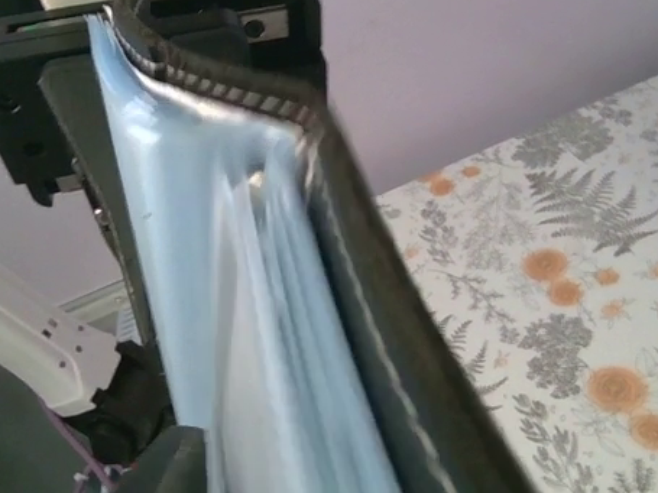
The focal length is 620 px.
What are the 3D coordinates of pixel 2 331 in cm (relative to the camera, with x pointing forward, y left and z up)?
(43.7, 24.0, -6.3)

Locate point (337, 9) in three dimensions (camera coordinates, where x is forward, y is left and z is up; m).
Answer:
(0.665, -0.008, 0.255)

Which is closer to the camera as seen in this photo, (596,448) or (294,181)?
(294,181)

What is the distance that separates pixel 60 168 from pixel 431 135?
66.6 centimetres

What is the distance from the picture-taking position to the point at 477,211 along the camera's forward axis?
70.0 cm

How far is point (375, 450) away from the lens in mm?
61

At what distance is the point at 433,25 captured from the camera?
2.294 ft

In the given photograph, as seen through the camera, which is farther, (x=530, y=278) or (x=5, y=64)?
(x=530, y=278)

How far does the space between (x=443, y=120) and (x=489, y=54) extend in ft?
0.307

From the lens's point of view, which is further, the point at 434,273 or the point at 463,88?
the point at 463,88

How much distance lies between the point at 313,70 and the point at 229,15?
0.035 metres

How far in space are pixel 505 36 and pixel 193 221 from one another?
2.368 ft

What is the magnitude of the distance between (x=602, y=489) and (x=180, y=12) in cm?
44.7

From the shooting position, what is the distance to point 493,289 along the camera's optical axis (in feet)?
2.033

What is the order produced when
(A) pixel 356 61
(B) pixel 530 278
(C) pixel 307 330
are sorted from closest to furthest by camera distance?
(C) pixel 307 330 < (B) pixel 530 278 < (A) pixel 356 61

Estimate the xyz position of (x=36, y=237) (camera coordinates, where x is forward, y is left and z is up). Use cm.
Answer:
(77.7, 38.0, 1.1)

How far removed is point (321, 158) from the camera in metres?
0.073

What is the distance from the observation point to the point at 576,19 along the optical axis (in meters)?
0.729

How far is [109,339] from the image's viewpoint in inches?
19.84

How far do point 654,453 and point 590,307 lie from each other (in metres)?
0.140

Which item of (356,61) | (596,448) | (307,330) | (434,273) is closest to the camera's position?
(307,330)

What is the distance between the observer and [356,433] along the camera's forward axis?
0.063 m

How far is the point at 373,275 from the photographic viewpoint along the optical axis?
64mm
